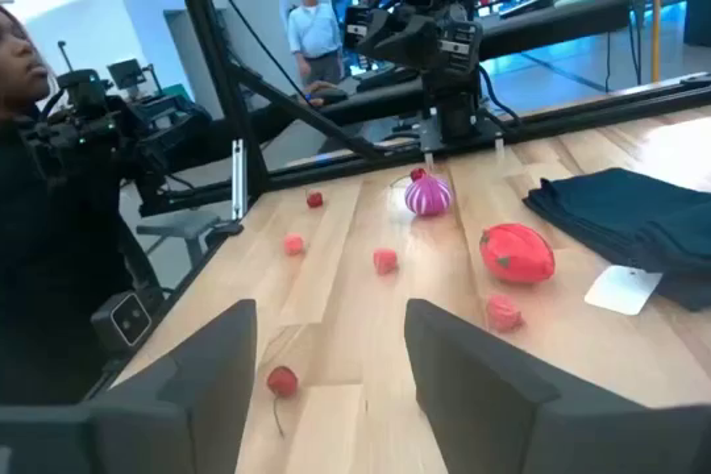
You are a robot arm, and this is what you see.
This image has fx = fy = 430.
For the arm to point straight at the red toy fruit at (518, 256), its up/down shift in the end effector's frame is 7.8 cm down.
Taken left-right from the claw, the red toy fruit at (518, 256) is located 16.8 cm right.
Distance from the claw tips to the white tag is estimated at 31.5 cm.
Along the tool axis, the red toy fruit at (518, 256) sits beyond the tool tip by 22.2 cm.
